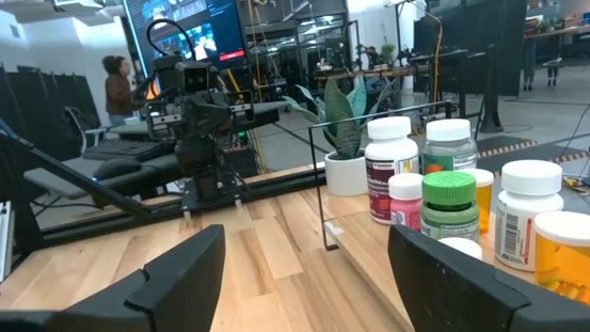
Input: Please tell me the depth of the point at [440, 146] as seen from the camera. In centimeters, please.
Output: About 43cm.
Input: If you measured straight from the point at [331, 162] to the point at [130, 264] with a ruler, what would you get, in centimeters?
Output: About 40cm.
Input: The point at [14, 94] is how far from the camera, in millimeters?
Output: About 2943mm.
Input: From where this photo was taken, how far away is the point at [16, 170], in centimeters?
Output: About 62cm.
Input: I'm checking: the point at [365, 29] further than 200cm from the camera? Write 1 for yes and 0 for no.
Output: 1
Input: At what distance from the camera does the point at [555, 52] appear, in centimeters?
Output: About 463cm.
